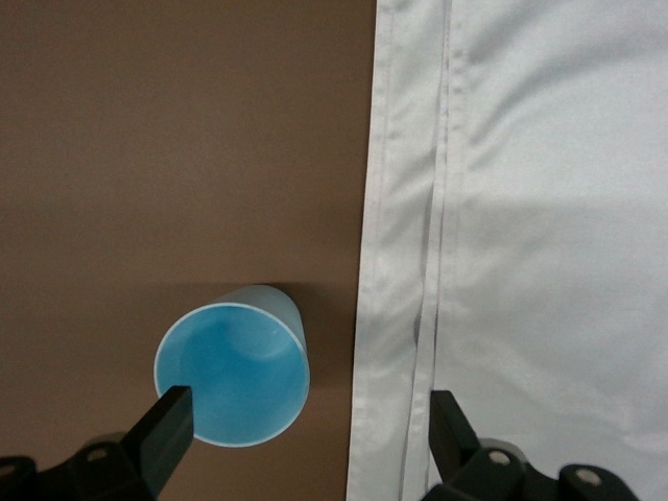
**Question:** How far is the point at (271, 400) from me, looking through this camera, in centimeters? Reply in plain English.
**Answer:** The point at (271, 400) is at a depth of 23.7 cm.

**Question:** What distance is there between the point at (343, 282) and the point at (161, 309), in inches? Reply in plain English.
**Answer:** The actual distance between the point at (343, 282) and the point at (161, 309) is close to 5.0 in.

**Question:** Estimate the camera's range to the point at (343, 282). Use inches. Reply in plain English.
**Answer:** The point at (343, 282) is at a depth of 10.8 in.

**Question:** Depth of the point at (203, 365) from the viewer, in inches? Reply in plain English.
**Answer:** The estimated depth of the point at (203, 365) from the camera is 9.7 in.

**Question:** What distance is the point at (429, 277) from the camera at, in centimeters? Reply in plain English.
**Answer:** The point at (429, 277) appears at a camera distance of 27.3 cm.

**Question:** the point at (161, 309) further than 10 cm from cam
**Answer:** yes

